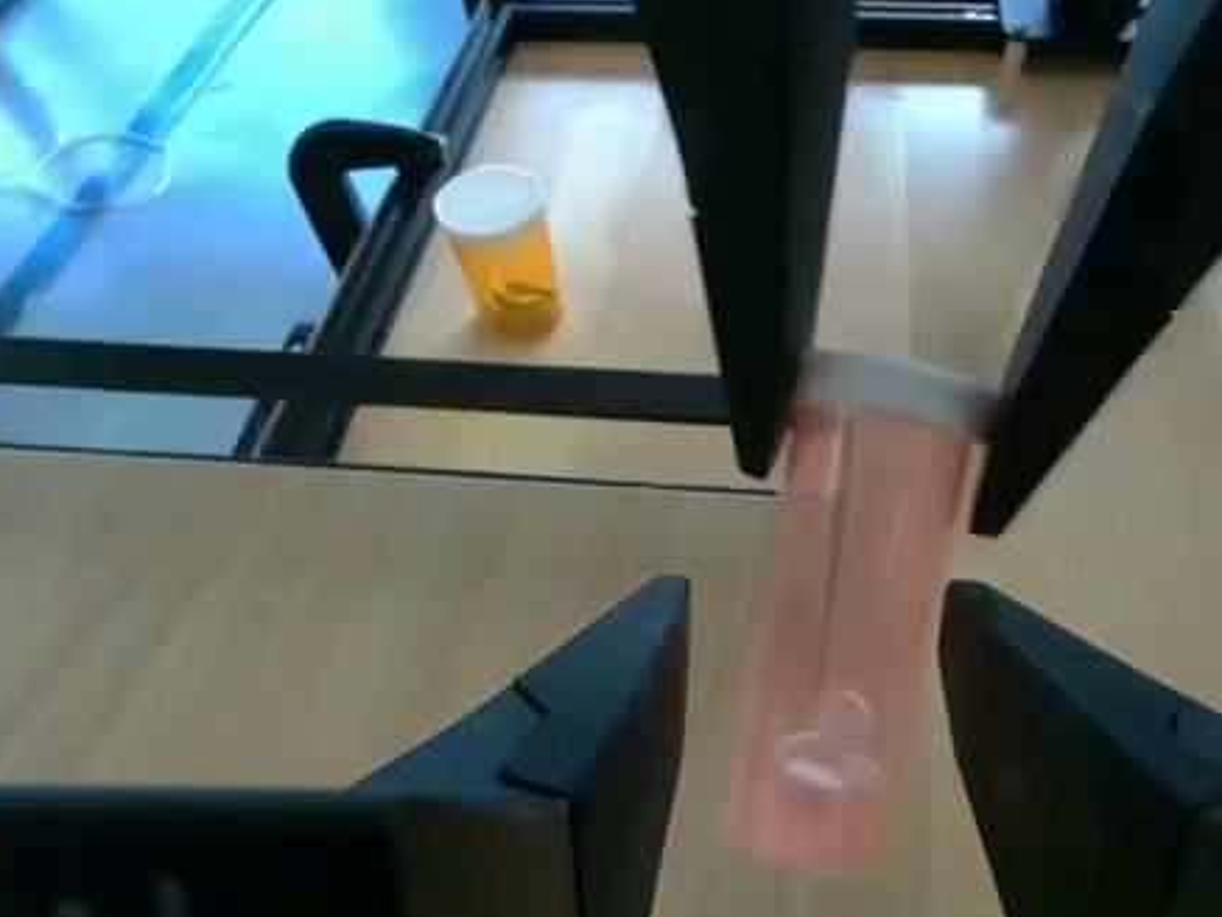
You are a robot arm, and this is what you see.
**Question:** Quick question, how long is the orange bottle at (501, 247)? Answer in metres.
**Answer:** 0.071 metres.

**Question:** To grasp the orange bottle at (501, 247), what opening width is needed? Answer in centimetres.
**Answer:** 4.0 centimetres.

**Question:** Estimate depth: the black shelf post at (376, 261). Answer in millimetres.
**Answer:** 420 millimetres.

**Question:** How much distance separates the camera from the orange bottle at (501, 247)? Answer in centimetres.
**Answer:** 36.8 centimetres.

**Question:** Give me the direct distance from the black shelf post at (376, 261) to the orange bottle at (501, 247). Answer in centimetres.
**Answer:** 9.0 centimetres.

